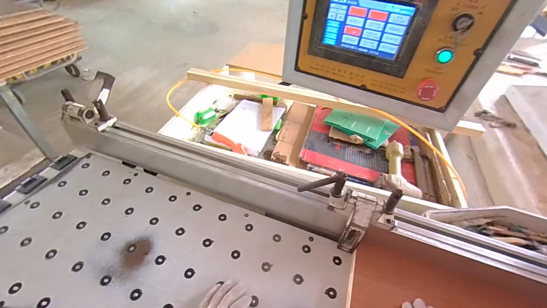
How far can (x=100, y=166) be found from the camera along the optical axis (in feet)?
2.405

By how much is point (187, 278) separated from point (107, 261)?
0.188 m

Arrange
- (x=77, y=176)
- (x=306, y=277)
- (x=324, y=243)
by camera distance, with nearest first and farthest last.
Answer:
(x=306, y=277) < (x=324, y=243) < (x=77, y=176)

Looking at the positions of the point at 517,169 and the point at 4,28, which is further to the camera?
the point at 4,28

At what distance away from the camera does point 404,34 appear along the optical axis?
0.452 meters

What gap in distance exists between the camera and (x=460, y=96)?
466mm

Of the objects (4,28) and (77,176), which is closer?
(77,176)

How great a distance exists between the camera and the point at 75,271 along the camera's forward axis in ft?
1.724

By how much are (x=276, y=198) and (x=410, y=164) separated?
53.7 cm

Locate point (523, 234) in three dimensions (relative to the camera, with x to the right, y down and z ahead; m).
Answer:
(0.666, 0.216, 0.650)

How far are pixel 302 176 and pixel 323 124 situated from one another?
0.324 metres

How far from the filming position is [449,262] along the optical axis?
1.801 feet

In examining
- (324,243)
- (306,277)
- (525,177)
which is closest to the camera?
(306,277)

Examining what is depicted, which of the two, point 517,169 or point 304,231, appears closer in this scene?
point 304,231

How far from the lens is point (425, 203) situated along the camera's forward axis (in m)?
0.697

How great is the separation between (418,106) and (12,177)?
223.4cm

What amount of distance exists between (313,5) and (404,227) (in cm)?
52.3

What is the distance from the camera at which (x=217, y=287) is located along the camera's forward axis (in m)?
0.507

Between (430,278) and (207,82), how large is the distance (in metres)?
1.051

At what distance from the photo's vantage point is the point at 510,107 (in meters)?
1.183

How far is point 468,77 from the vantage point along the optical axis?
0.447 m

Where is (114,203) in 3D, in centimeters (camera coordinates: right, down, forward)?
(-42.5, 13.3, 65.2)

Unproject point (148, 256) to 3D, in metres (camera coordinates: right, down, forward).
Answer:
(-0.286, 0.233, 0.556)
